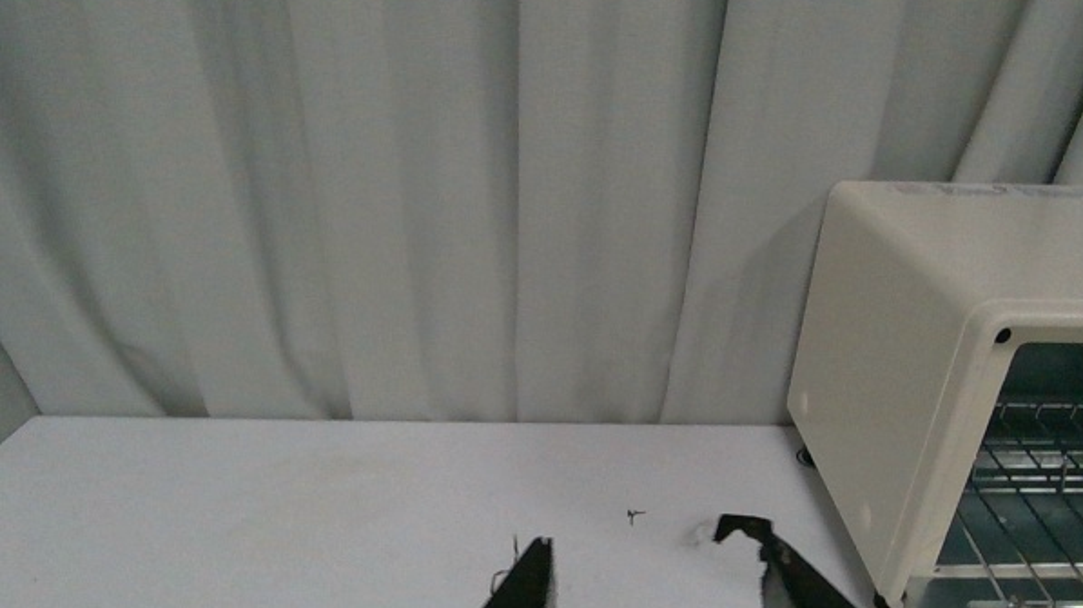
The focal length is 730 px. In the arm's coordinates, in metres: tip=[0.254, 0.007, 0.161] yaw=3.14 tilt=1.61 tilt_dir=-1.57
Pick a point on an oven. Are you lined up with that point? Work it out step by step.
Oven: pixel (907, 362)
Going straight down, the gripper lands: below the picture
Offset right in the picture: about 0.164 m
Offset up in the picture: about 0.252 m
Picture right, in the arm's axes = (cos(yaw), sin(yaw)) = (cos(3.14), sin(3.14)) = (-1.000, 0.002)
Picture up, in the arm's axes = (-sin(yaw), cos(yaw)) = (-0.002, -1.000)
Move = offset right * picture right + offset up * picture up = 0.164 * (-1.000, 0.002) + 0.252 * (-0.002, -1.000) = (-0.165, -0.252) m
Target = tip + move = (0.254, 0.007) + (-0.165, -0.252) = (0.089, -0.245) m
Distance to move = sqrt((-0.165)^2 + (-0.252)^2) = 0.301 m
Lined up (within 0.02 m)? 0.301 >= 0.02, so no
